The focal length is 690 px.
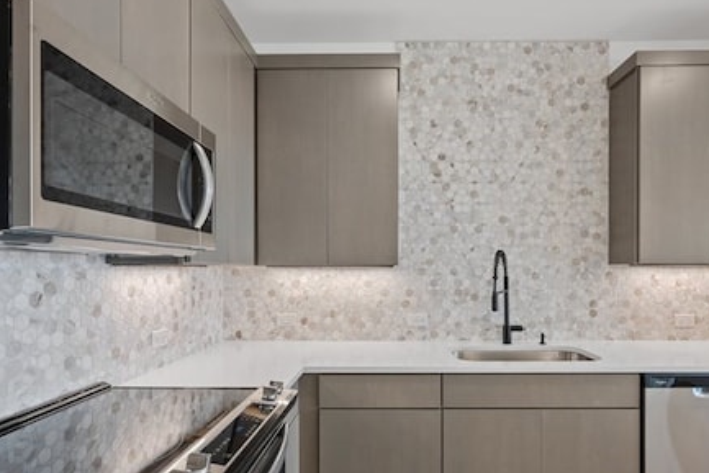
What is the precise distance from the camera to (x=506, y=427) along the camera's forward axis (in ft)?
9.32

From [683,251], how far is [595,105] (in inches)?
35.3

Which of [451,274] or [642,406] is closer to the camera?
[642,406]

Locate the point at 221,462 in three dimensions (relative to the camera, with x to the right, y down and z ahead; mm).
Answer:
(-261, 447, 1362)

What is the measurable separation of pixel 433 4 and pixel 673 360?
186cm

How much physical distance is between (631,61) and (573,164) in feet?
1.87

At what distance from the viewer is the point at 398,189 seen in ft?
11.7

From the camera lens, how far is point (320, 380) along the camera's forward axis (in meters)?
2.91

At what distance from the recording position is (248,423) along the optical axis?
1709 millimetres

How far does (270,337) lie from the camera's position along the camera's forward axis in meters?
3.61

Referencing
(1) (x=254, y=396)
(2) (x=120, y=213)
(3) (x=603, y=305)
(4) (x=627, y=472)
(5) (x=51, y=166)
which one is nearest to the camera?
(5) (x=51, y=166)

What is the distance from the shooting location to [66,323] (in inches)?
80.4

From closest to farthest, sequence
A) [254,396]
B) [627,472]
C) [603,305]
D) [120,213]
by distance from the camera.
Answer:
[120,213], [254,396], [627,472], [603,305]

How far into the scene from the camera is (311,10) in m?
3.20

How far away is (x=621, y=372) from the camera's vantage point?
2.80 m

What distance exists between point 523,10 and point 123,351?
2.24 meters

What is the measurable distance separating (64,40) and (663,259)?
9.02 ft

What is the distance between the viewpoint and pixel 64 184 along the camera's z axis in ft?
4.01

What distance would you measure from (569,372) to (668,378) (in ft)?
1.34

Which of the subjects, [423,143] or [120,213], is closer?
[120,213]

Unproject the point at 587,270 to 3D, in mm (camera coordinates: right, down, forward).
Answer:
(1201, 178, 3519)

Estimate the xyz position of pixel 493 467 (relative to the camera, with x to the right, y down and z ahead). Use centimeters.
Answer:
(59, 97, 284)

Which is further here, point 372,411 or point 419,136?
point 419,136
